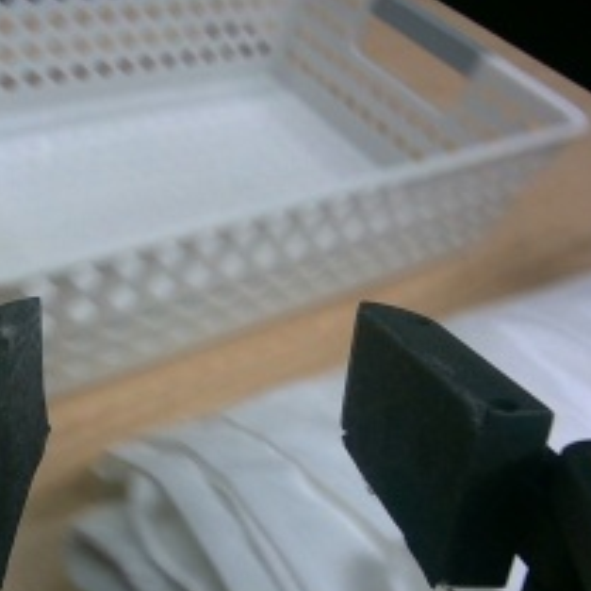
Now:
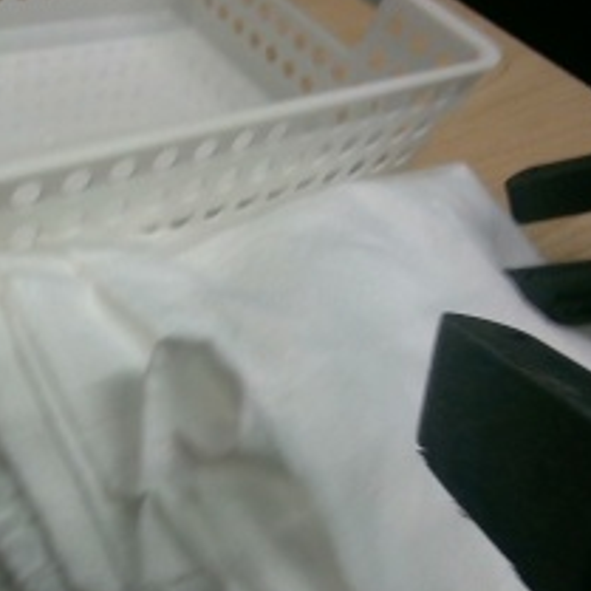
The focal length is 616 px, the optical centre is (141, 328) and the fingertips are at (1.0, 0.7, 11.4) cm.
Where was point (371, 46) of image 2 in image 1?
[464, 111]
